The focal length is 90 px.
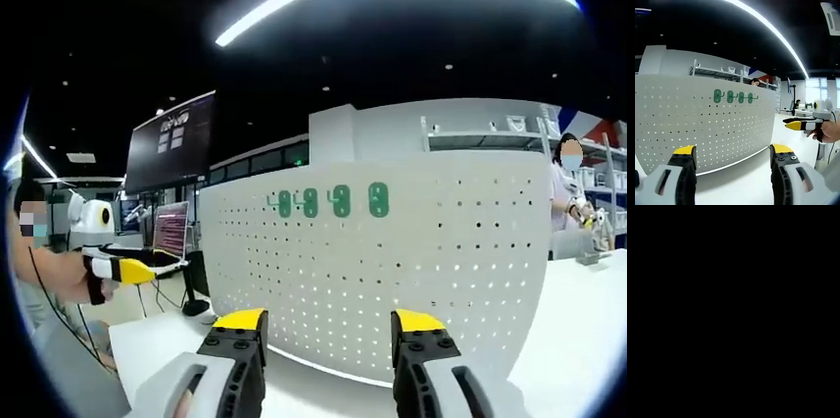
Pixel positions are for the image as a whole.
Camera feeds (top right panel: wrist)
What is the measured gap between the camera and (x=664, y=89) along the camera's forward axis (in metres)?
0.186

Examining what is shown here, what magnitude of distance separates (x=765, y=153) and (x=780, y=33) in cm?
235.8

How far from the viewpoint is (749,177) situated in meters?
0.271

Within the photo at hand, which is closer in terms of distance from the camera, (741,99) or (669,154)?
(669,154)

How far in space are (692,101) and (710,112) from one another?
6.8 cm

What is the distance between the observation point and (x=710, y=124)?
28.1 cm

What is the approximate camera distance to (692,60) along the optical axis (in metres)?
2.363

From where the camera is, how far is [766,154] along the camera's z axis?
442mm

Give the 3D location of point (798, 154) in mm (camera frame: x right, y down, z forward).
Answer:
(379, 314, 389)

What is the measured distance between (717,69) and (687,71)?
3.417 feet

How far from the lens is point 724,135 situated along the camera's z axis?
1.046 feet

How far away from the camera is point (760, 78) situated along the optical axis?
4.424 meters

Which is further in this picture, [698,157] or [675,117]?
[698,157]

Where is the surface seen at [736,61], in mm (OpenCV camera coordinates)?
(-10, -1658, 3420)

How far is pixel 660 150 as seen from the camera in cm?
17.3

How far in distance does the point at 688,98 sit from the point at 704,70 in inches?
88.06

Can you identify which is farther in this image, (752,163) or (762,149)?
(762,149)

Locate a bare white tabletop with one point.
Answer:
(744, 183)
